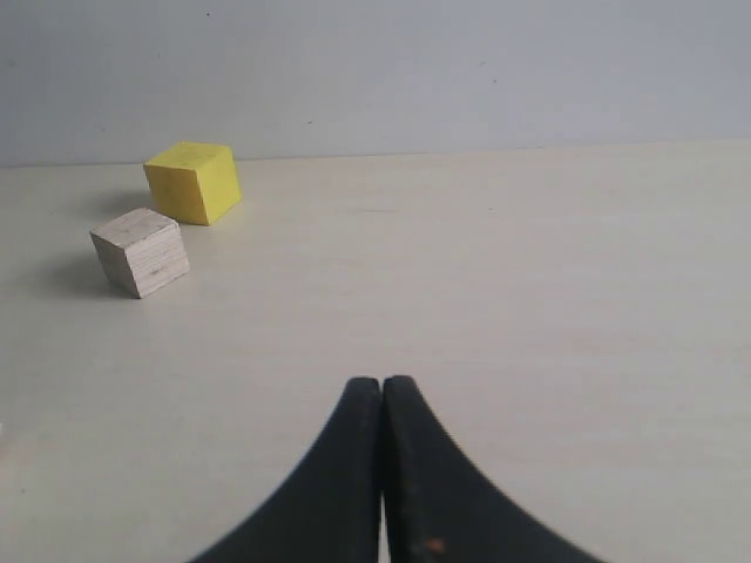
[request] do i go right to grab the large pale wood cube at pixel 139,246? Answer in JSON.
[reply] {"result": false}
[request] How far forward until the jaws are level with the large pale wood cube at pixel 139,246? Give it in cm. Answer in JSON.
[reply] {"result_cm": 33.2}
